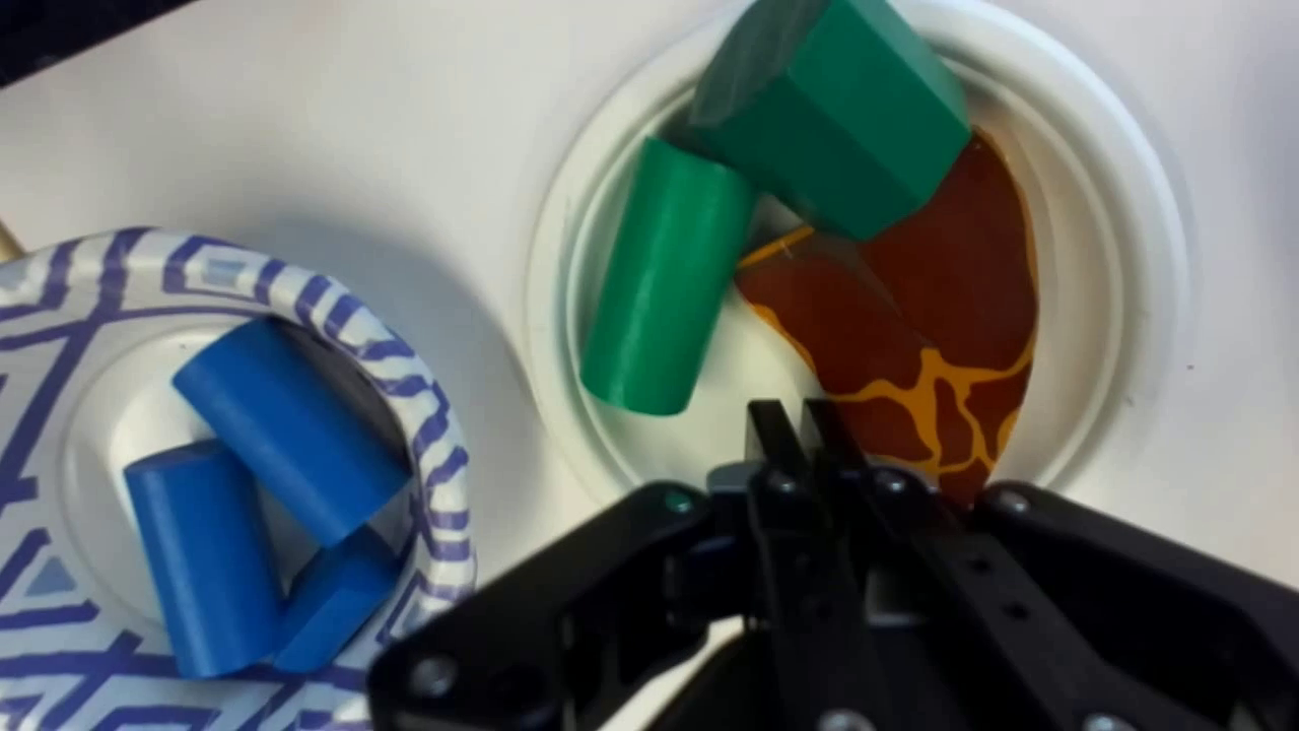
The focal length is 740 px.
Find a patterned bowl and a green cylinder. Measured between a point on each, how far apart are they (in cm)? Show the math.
Patterned bowl: pixel (119, 297), depth ≈ 18.8 cm
Green cylinder: pixel (678, 245), depth ≈ 17.0 cm
Difference across the image ≈ 14.1 cm
Depth difference = 18.8 − 17.0 = 1.8 cm
Total distance = √(difference across the image² + depth difference²) = √(14.1² + 1.8²) = 14.2 cm
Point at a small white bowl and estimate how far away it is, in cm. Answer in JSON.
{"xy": [1048, 110], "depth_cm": 16.3}
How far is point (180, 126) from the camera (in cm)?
21.9
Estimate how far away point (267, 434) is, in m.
0.191
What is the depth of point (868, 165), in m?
0.143
